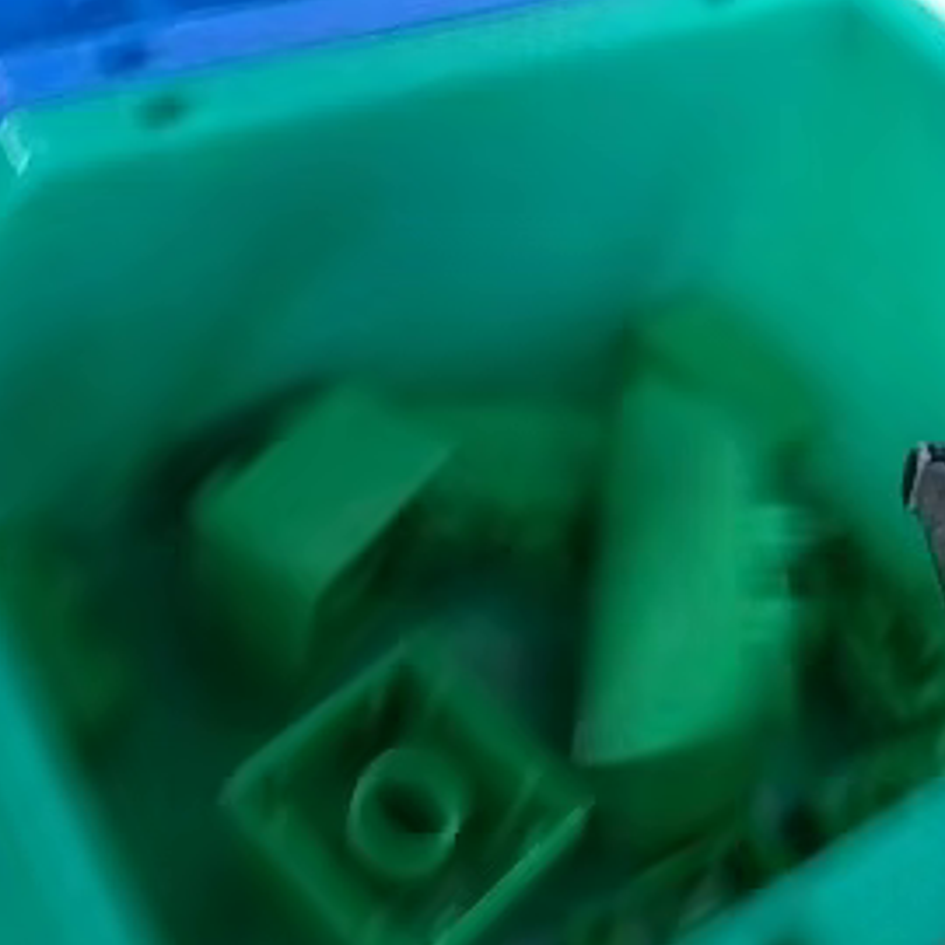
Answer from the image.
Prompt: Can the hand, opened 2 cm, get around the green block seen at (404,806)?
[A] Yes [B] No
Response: B

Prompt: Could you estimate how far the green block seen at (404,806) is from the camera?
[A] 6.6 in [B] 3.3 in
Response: A

